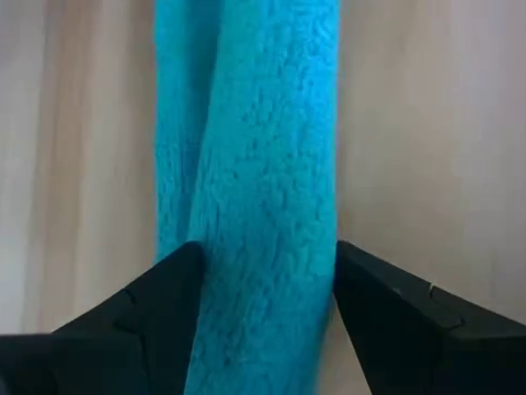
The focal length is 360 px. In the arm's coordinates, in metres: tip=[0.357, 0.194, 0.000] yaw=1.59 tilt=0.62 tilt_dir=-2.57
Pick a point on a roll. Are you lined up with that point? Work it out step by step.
Roll: pixel (260, 219)
Where the gripper would land if it went straight down: (276, 256)
Gap right in the image: about 0.000 m
Gap up in the image: about 0.010 m
Image right, in the arm's axes = (cos(yaw), sin(yaw)) = (cos(1.59), sin(1.59)) = (-0.019, 1.000)
Image up, in the arm's axes = (-sin(yaw), cos(yaw)) = (-1.000, -0.019)
Move = gap right * image right + gap up * image up = 0.000 * (-0.019, 1.000) + 0.010 * (-1.000, -0.019) = (-0.010, 0.000) m
New position = tip + move = (0.357, 0.194) + (-0.010, 0.000) = (0.347, 0.194) m
Length of the move = sqrt((-0.010)^2 + 0.000^2) = 0.010 m
Lined up (within 0.02 m)? 0.010 < 0.02, so yes
